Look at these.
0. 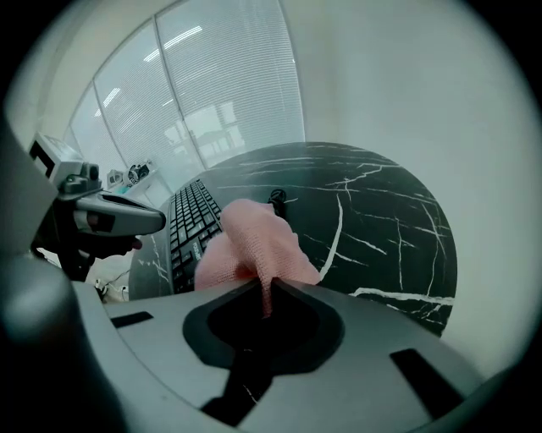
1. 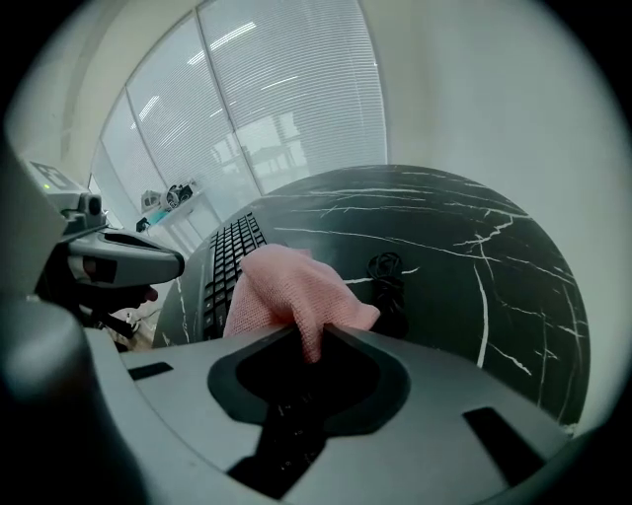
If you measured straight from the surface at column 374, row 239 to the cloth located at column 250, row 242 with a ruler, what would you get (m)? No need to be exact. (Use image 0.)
~0.16 m
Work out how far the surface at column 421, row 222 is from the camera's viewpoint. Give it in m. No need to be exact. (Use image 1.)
~0.21 m
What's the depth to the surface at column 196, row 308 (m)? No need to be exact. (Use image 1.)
~0.18 m
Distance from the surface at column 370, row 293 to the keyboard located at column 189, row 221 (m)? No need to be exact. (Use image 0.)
~0.30 m
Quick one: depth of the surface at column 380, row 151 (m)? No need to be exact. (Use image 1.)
~0.92 m
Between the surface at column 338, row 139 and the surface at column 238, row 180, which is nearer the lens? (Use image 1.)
The surface at column 338, row 139
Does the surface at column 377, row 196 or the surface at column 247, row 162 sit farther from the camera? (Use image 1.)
The surface at column 247, row 162
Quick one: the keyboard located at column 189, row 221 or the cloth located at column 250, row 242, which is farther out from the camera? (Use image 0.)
The keyboard
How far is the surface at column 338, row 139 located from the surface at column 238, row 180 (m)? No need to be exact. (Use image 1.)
~0.89 m
